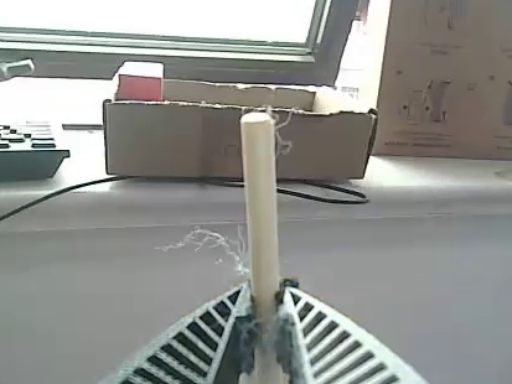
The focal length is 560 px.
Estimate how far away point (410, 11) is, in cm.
44.6
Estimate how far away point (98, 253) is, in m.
0.421
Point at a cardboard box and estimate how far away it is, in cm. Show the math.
Position in the image: (181, 136)
Endpoints: (104, 128), (373, 131)
Span in the image = sqrt((373 - 104)^2 + (131 - 128)^2) = 269 px
True span: about 18.1 cm
Distance = focal length * true span / span in the image = 560 * 18.1 / 269 = 37.7 cm
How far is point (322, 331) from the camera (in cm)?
11.4
